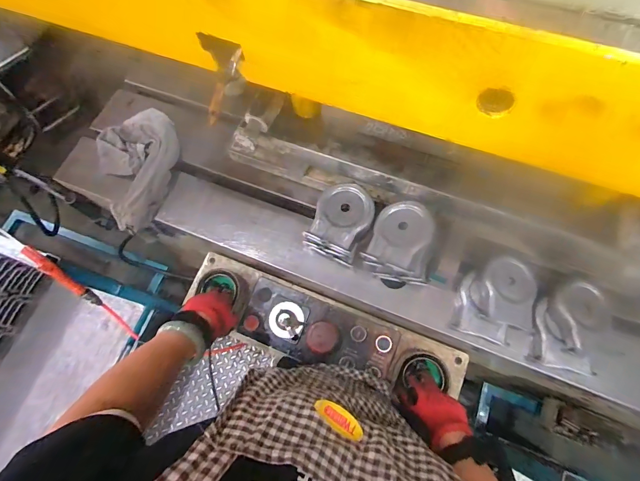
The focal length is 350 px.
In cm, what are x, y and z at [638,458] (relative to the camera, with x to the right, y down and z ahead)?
(81.2, 55.4, 88.7)

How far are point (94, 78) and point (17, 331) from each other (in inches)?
58.35

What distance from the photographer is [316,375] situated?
0.413 metres

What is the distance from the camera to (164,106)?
2.621ft

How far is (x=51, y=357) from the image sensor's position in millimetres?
966

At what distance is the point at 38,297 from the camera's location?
102.0cm

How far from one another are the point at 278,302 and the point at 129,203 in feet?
1.143

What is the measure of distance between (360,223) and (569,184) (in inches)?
12.64

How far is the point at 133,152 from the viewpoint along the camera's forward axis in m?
0.716

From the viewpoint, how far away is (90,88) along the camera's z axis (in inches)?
74.40

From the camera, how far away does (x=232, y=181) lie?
0.719 m

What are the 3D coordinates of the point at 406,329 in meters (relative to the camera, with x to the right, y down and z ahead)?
(0.161, 0.165, 0.648)

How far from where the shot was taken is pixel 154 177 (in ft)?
2.267

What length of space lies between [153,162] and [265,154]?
223 mm

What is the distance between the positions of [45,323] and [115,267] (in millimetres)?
665

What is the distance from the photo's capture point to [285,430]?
273mm

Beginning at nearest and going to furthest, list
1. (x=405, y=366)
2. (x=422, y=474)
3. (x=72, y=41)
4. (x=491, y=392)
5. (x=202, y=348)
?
(x=422, y=474) < (x=202, y=348) < (x=405, y=366) < (x=491, y=392) < (x=72, y=41)

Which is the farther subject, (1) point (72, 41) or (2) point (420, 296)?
(1) point (72, 41)

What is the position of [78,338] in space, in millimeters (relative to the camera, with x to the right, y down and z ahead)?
(-684, 277, 987)

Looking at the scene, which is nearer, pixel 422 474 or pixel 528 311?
pixel 422 474

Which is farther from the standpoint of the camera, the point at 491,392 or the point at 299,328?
the point at 491,392

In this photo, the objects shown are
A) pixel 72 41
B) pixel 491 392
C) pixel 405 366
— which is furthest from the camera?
pixel 72 41

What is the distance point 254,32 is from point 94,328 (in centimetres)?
103.2
